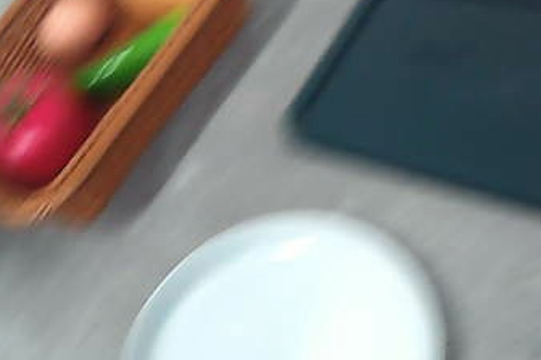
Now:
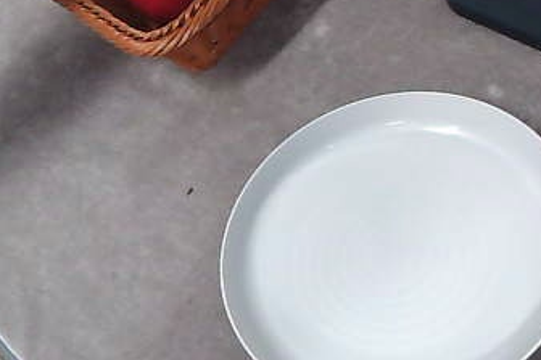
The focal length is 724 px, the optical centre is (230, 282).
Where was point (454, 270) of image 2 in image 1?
out of view
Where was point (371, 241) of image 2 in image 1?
[258, 356]
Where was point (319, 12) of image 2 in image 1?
[188, 155]
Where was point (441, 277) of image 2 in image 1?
out of view
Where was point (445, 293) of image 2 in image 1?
out of view
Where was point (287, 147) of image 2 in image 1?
[171, 279]
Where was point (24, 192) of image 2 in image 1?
out of view
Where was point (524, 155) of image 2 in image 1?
[378, 258]
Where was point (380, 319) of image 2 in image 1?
out of view
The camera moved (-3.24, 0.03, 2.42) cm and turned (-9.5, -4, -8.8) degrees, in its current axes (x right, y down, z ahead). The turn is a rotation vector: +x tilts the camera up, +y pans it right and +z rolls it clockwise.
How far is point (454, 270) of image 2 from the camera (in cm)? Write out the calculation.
Same point in image 1: out of view, so can't triangulate
Depth by eye ~ 37.4 cm
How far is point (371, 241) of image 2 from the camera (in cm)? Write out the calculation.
Same point in image 1: (258, 356)
Lens distortion: small
Without the rotation = (258, 356) rotated by (9.5, 4, 8.8) degrees = (306, 243)
Shift in x = 306 - 371 = -65 px
Pixels from centre = 306 - 230 = 76 px
Depth = (focal length * move right - pixels from centre * move ahead) / shift = (724 * (-3.24) - 76 * 2.42) / (-65) = (-2345.76 - 183.92) / (-65) = -2529.68 / (-65) = 38.9 cm
